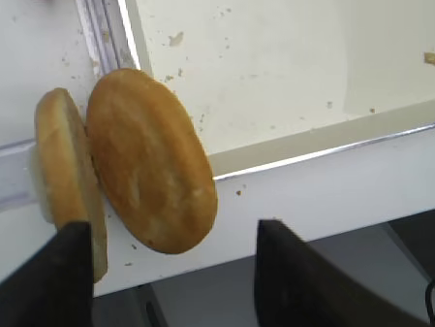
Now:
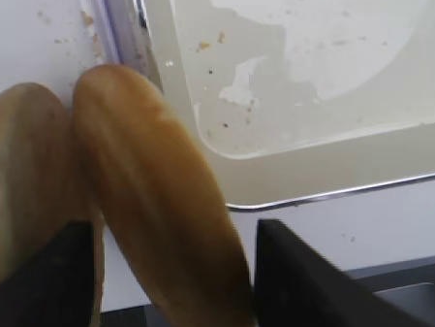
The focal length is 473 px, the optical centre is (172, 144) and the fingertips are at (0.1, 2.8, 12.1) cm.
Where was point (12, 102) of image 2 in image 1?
[60, 93]
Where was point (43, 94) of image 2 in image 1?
[71, 98]
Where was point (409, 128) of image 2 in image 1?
[305, 131]
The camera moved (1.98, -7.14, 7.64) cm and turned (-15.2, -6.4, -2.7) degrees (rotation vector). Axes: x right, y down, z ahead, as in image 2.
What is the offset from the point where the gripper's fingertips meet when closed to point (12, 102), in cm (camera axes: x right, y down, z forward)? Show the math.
In image 1: (60, 93)
Lens distortion: small
Corrected for the turn = (60, 93) rotated by (15.2, 6.4, 2.7) degrees = (115, -43)
Disparity in y = -43 − 102 = -145 px
Pixels from centre = -43 − 144 = -187 px
Depth = (focal length × move down − pixels from centre × move ahead) ÷ disparity = (473 × (-7.14) − (-187) × 7.64) ÷ (-145) = (-3377.22 − (-1428.68)) ÷ (-145) = -1948.54 ÷ (-145) = 13.4 cm
Right of the camera = (x − centre x) × depth ÷ focal length = (12 − 172) × 13.4 ÷ 473 = -4.5 cm
Down from the camera = (y − centre y) × depth ÷ focal length = (102 − 144) × 13.4 ÷ 473 = -1.2 cm
From the fingertips = (right, down, depth) − fingertips = (-4.5, -1.2, 13.4) − (0.1, 2.8, 12.1) = (-4.6, -4.0, 1.3) cm
If I closed now, would that point be between the fingertips? no
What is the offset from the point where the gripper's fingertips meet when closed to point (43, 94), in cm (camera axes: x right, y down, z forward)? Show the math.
In image 1: (71, 98)
Lens distortion: small
Corrected for the turn = (71, 98) rotated by (15.2, 6.4, 2.7) degrees = (126, -37)
Disparity in y = -37 − 94 = -131 px
Pixels from centre = -37 − 144 = -181 px
Depth = (focal length × move down − pixels from centre × move ahead) ÷ disparity = (473 × (-7.14) − (-181) × 7.64) ÷ (-131) = (-3377.22 − (-1382.84)) ÷ (-131) = -1994.38 ÷ (-131) = 15.2 cm
Right of the camera = (x − centre x) × depth ÷ focal length = (43 − 172) × 15.2 ÷ 473 = -4.1 cm
Down from the camera = (y − centre y) × depth ÷ focal length = (94 − 144) × 15.2 ÷ 473 = -1.6 cm
From the fingertips = (right, down, depth) − fingertips = (-4.1, -1.6, 15.2) − (0.1, 2.8, 12.1) = (-4.2, -4.4, 3.1) cm
If I closed now, would that point be between the fingertips? no
